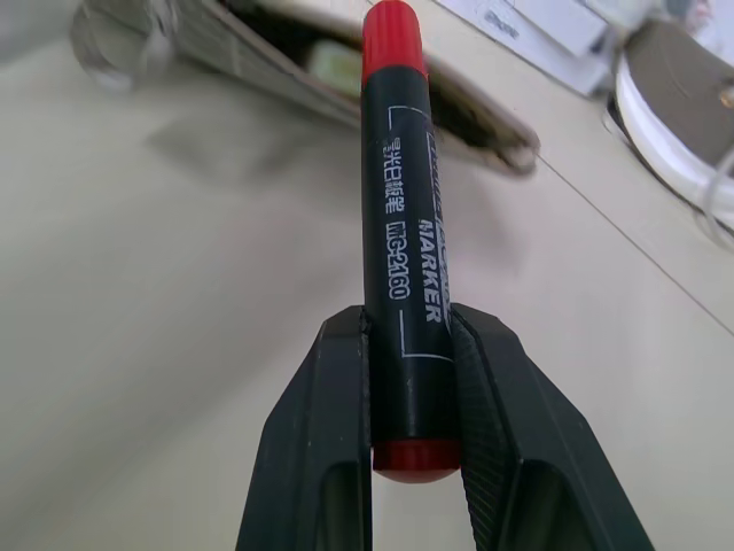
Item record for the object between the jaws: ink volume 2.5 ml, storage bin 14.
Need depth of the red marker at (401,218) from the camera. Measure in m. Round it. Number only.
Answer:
0.09
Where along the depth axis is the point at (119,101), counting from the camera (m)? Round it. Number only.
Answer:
0.20
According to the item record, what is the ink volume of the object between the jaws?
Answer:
The recorded ink volume is 2.5 ml.
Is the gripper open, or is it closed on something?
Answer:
Closed on an object
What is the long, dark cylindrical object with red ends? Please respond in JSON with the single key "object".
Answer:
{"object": "marker"}
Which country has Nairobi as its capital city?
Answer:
Nairobi is the capital city of Kenya.
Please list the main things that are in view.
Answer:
Marker, gripper jaws, pale surface, blurred background items
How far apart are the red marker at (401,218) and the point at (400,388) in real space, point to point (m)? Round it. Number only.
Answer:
0.03
